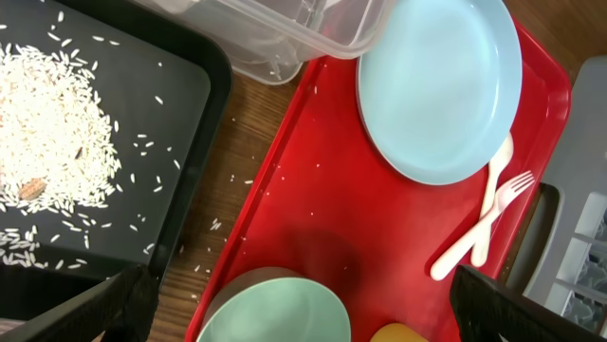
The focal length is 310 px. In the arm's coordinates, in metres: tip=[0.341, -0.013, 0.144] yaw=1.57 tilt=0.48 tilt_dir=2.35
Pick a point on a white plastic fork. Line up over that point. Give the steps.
White plastic fork: pixel (513, 188)
Spot straight below the gripper: (233, 191)
Error right in the image ≈ 0.301 m
Error up in the image ≈ -0.012 m
Image right, in the arm's axes = (cos(yaw), sin(yaw)) = (cos(1.57), sin(1.57)) = (0.001, 1.000)
Image up, in the arm's axes = (-sin(yaw), cos(yaw)) = (-1.000, 0.001)
Move = error right · image right + error up · image up = 0.301 · (0.001, 1.000) + (-0.012) · (-1.000, 0.001) = (0.012, 0.301) m
New position = tip + move = (0.341, -0.013) + (0.012, 0.301) = (0.353, 0.288) m
Distance to move = √(0.012² + 0.301²) = 0.301 m
Lined up before moving (within 0.02 m)? 0.301 ≥ 0.02, so no
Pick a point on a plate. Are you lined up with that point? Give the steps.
Plate: pixel (441, 66)
Spot straight below the gripper: (233, 191)
Error right in the image ≈ 0.193 m
Error up in the image ≈ 0.109 m
Image right, in the arm's axes = (cos(yaw), sin(yaw)) = (cos(1.57), sin(1.57)) = (0.001, 1.000)
Image up, in the arm's axes = (-sin(yaw), cos(yaw)) = (-1.000, 0.001)
Move = error right · image right + error up · image up = 0.193 · (0.001, 1.000) + 0.109 · (-1.000, 0.001) = (-0.109, 0.193) m
New position = tip + move = (0.341, -0.013) + (-0.109, 0.193) = (0.232, 0.180) m
Distance to move = √((-0.109)² + 0.193²) = 0.222 m
Lined up (within 0.02 m)? 0.222 ≥ 0.02, so no
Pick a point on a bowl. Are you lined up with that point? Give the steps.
Bowl: pixel (272, 307)
Spot straight below the gripper: (233, 191)
Error right in the image ≈ 0.030 m
Error up in the image ≈ -0.100 m
Image right, in the arm's axes = (cos(yaw), sin(yaw)) = (cos(1.57), sin(1.57)) = (0.001, 1.000)
Image up, in the arm's axes = (-sin(yaw), cos(yaw)) = (-1.000, 0.001)
Move = error right · image right + error up · image up = 0.030 · (0.001, 1.000) + (-0.100) · (-1.000, 0.001) = (0.100, 0.030) m
New position = tip + move = (0.341, -0.013) + (0.100, 0.030) = (0.441, 0.017) m
Distance to move = √(0.100² + 0.030²) = 0.104 m
Lined up (within 0.02 m)? 0.104 ≥ 0.02, so no
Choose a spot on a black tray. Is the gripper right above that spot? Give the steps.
Black tray: pixel (191, 81)
Spot straight below the gripper: (233, 191)
Error right in the image ≈ -0.029 m
Error up in the image ≈ 0.080 m
Image right, in the arm's axes = (cos(yaw), sin(yaw)) = (cos(1.57), sin(1.57)) = (0.001, 1.000)
Image up, in the arm's axes = (-sin(yaw), cos(yaw)) = (-1.000, 0.001)
Move = error right · image right + error up · image up = -0.029 · (0.001, 1.000) + 0.080 · (-1.000, 0.001) = (-0.080, -0.029) m
New position = tip + move = (0.341, -0.013) + (-0.080, -0.029) = (0.261, -0.042) m
Distance to move = √((-0.080)² + (-0.029)²) = 0.085 m
Lined up (within 0.02 m)? 0.085 ≥ 0.02, so no
